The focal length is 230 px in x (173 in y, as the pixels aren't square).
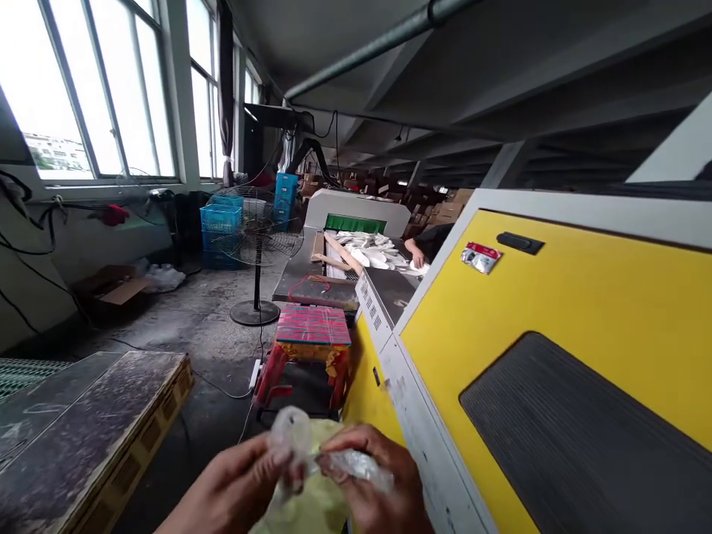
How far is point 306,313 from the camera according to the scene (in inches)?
44.26

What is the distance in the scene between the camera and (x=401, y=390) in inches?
26.36

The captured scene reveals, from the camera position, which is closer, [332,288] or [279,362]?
[279,362]

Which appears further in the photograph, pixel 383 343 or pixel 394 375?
pixel 383 343

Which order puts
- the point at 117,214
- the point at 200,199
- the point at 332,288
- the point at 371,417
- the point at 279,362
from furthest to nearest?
the point at 200,199
the point at 117,214
the point at 332,288
the point at 279,362
the point at 371,417

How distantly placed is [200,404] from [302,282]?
41.19 inches

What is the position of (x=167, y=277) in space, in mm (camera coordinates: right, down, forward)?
(-1803, 129, 2012)

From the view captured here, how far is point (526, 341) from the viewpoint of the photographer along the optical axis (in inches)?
14.99

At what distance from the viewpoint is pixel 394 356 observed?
2.480 ft

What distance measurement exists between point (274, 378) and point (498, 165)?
7.52 m

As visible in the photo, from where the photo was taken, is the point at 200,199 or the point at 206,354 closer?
the point at 206,354

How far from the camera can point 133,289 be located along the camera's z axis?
177.5 cm

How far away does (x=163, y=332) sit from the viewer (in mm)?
1597

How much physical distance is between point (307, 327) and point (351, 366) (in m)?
0.43

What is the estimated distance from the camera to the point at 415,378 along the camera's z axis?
0.62 metres

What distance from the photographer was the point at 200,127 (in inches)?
108.61

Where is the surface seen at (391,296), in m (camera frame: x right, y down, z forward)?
(0.148, 0.167, 1.038)

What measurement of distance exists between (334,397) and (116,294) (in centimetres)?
198.8

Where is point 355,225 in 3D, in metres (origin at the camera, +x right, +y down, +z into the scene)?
(-0.029, -0.736, 3.155)

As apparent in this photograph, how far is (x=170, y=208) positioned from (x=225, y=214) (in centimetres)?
56.3

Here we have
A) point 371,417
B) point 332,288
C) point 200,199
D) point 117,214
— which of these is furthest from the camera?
point 200,199

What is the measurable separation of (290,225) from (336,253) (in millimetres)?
3314

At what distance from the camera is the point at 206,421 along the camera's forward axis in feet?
3.52
